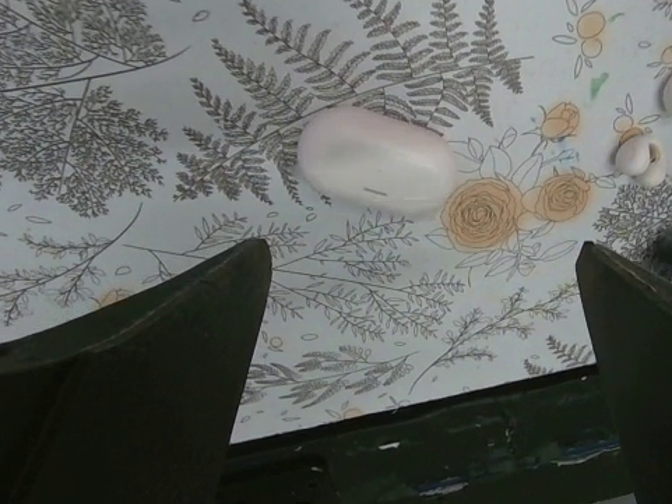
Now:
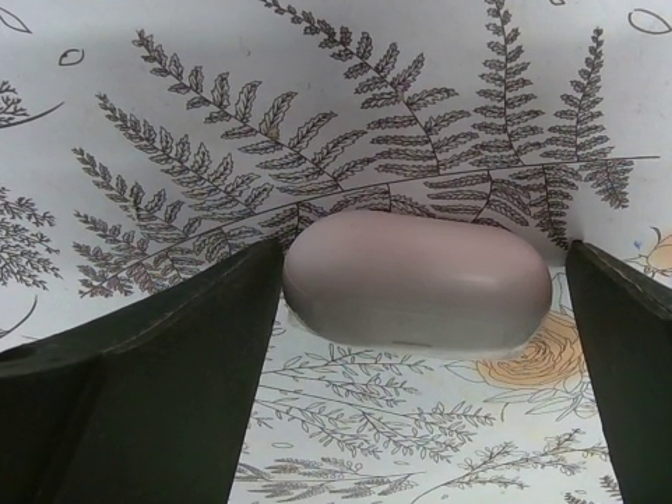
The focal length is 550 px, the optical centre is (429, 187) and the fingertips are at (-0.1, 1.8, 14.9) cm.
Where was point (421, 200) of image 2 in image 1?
[403, 97]
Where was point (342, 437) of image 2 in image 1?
[355, 320]
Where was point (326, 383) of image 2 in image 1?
[344, 263]
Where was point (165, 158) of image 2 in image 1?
[248, 80]
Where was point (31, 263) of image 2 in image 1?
[144, 173]
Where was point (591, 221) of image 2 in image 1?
[504, 104]
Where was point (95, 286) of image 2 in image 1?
[186, 190]
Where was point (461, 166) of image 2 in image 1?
[425, 72]
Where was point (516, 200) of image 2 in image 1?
[458, 93]
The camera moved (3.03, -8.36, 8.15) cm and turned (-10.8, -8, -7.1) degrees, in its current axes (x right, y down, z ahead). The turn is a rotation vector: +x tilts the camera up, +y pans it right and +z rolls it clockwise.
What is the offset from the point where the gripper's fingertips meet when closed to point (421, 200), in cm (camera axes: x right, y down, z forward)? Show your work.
Same point in image 1: (403, 97)
Lens distortion: small
Without the rotation = (403, 97) rotated by (10.8, 8, 7.1) degrees = (499, -13)
Shift in y = -13 - 200 = -213 px
Pixels from centre = -13 - 187 = -200 px
Depth = (focal length * move down - pixels from centre * move ahead) / shift = (550 * (-8.36) - (-200) * 8.15) / (-213) = (-4598 - (-1630)) / (-213) = -2968 / (-213) = 13.9 cm
Right of the camera = (x - centre x) * depth / focal length = (421 - 429) * 13.9 / 550 = -0.2 cm
Down from the camera = (y - centre y) * depth / focal length = (200 - 187) * 13.9 / 550 = 0.3 cm
Offset = (right, down, depth) - fingertips = (-0.2, 0.3, 13.9) - (-0.1, 1.8, 14.9) = (-0.1, -1.5, -1.0) cm
Between the fingers? maybe
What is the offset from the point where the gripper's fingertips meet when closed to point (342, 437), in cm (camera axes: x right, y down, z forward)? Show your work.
Same point in image 1: (355, 320)
Lens distortion: small
Without the rotation = (355, 320) rotated by (10.8, 8, 7.1) degrees = (424, 208)
Shift in y = 208 - 437 = -229 px
Pixels from centre = 208 - 187 = 21 px
Depth = (focal length * move down - pixels from centre * move ahead) / shift = (550 * (-8.36) - 21 * 8.15) / (-229) = (-4598 - 171.15) / (-229) = -4769.15 / (-229) = 20.8 cm
Right of the camera = (x - centre x) * depth / focal length = (342 - 429) * 20.8 / 550 = -3.3 cm
Down from the camera = (y - centre y) * depth / focal length = (437 - 187) * 20.8 / 550 = 9.5 cm
Offset = (right, down, depth) - fingertips = (-3.3, 9.5, 20.8) - (-0.1, 1.8, 14.9) = (-3.2, 7.7, 5.9) cm
Between the fingers? no
